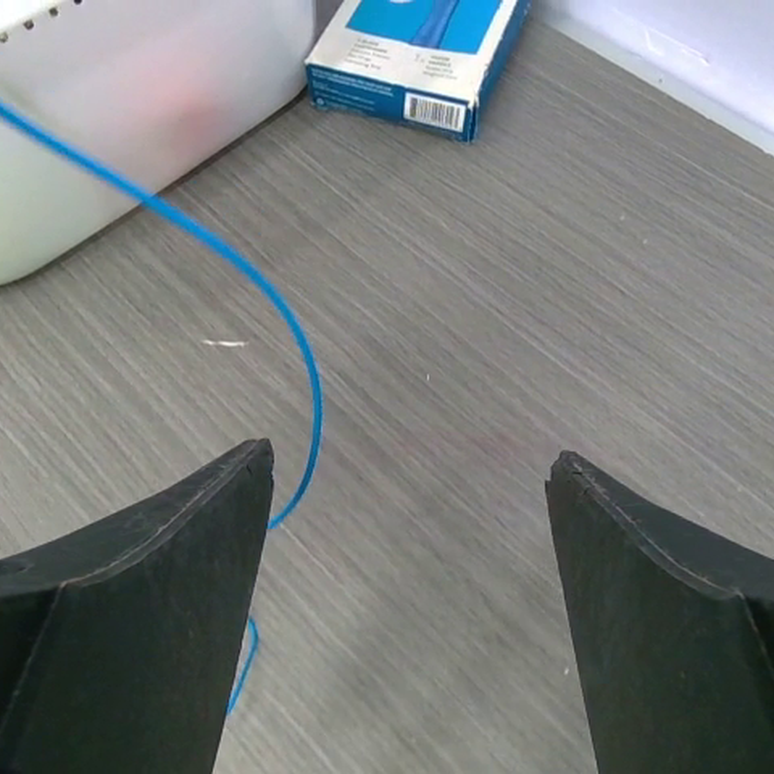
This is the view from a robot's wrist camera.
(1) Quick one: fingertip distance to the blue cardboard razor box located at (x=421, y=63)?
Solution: I estimate 32.7 centimetres.
